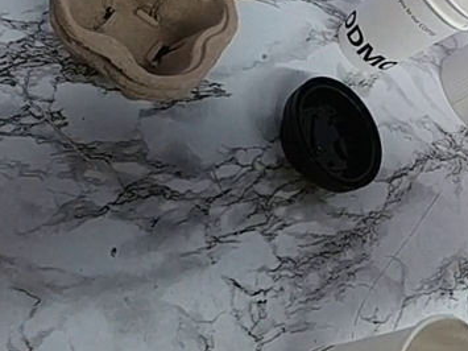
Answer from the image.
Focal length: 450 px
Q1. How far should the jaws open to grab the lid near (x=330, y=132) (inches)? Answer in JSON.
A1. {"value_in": 3.6}

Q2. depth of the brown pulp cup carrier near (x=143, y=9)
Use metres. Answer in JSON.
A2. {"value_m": 0.283}

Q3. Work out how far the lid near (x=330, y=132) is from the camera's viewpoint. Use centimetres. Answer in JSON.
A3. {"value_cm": 35.6}

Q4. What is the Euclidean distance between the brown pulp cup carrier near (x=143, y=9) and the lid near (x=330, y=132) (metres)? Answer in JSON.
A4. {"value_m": 0.172}

